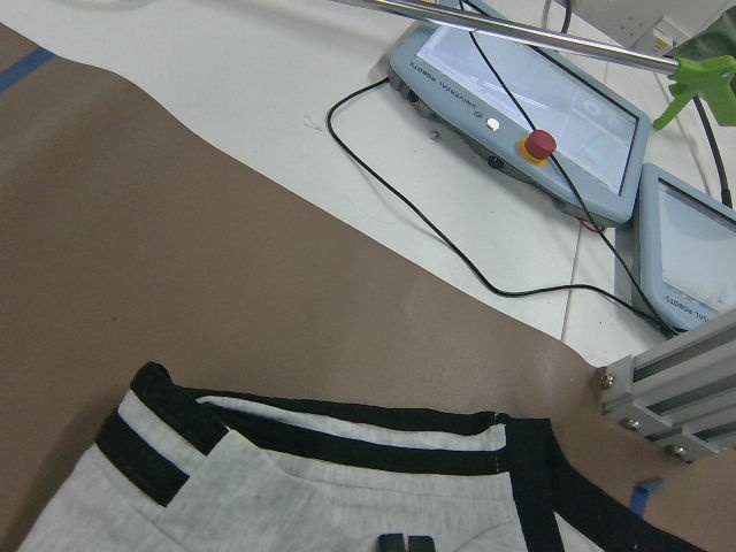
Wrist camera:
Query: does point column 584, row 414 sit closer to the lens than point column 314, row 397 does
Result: No.
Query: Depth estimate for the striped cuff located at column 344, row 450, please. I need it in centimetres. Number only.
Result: 24.0
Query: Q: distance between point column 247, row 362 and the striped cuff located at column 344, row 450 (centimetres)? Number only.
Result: 6.0
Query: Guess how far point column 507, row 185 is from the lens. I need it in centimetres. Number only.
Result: 55.3
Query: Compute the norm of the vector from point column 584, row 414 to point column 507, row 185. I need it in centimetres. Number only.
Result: 30.3
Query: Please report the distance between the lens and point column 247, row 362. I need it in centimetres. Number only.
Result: 24.8
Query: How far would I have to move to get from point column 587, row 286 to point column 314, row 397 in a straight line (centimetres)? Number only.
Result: 36.1
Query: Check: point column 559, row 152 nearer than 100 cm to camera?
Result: Yes.
